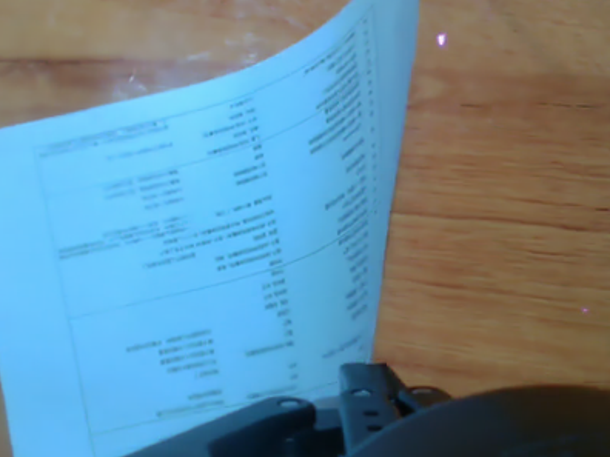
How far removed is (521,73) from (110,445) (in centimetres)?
29.9

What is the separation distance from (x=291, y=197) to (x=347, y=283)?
0.055m

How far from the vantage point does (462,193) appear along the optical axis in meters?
0.382

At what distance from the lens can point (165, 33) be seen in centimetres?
38.4

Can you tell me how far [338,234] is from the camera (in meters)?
0.377

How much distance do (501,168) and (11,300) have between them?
0.901ft

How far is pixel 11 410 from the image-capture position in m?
0.367

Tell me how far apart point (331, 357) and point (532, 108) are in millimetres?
172

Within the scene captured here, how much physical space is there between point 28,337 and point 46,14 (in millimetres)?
181

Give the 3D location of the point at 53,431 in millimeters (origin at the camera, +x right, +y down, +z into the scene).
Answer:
(-135, 109, 367)

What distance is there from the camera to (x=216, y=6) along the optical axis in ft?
1.266

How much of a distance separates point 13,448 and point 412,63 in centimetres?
30.0

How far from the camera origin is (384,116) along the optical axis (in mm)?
382

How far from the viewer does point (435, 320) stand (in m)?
0.376

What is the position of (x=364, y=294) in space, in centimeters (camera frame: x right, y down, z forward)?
(3.1, 3.5, 37.6)

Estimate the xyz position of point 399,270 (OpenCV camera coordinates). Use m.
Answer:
(0.050, 0.022, 0.378)

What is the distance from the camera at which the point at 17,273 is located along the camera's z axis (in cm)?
37.2

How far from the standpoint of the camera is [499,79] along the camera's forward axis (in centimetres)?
38.7
